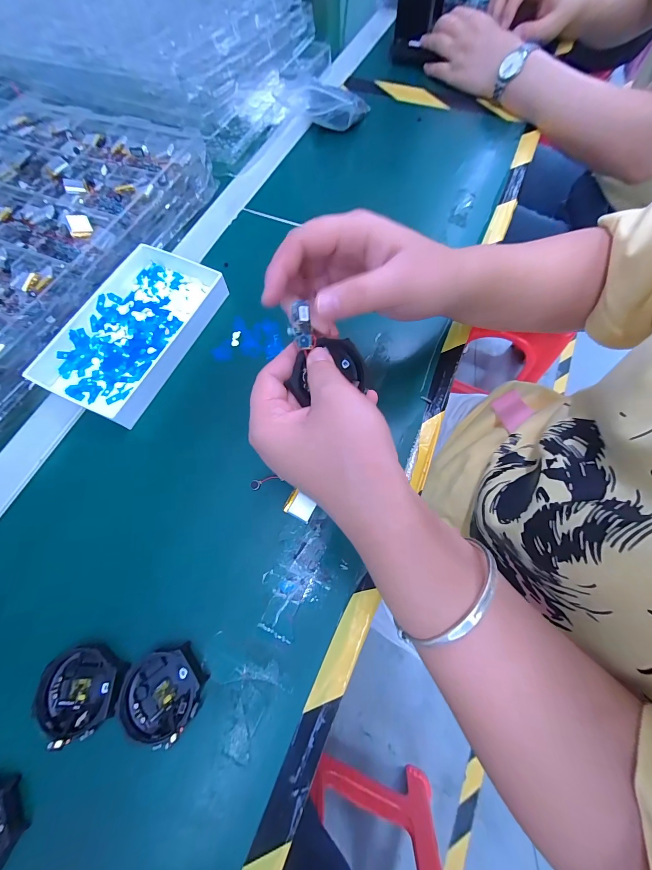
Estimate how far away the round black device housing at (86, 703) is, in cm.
20.2
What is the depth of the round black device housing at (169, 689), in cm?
20.0
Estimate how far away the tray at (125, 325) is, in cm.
30.1
